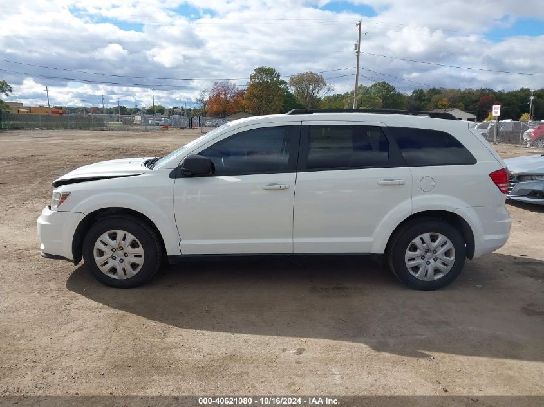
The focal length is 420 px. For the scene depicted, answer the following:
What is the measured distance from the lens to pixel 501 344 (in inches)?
140

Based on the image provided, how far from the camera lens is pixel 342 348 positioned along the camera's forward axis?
343cm

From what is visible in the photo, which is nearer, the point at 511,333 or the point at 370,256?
the point at 511,333

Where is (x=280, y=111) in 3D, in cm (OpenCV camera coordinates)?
(142, -1557, 7181)

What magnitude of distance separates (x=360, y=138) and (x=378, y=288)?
1.65 m

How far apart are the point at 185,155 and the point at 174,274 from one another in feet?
4.84

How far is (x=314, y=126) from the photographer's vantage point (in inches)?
177

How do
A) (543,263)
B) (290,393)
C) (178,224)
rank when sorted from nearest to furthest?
(290,393), (178,224), (543,263)

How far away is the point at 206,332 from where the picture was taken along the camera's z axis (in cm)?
369

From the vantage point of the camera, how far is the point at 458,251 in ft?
14.8

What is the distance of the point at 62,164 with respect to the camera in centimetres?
1435

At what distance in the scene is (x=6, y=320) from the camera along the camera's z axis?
3842mm

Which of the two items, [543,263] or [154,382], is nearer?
[154,382]

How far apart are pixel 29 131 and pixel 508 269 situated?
4736 centimetres

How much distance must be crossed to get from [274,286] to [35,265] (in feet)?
9.74

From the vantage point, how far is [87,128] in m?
55.5

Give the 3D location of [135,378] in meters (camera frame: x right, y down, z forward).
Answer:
(-0.97, 1.25, 3.03)

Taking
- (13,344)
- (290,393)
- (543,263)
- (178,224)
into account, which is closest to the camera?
(290,393)

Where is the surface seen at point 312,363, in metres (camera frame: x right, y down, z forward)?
(0.31, 1.22, 3.22)

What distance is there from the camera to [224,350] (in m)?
3.40

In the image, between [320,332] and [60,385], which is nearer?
[60,385]

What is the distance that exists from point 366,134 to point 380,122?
204 millimetres

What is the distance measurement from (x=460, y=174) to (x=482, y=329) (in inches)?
61.9
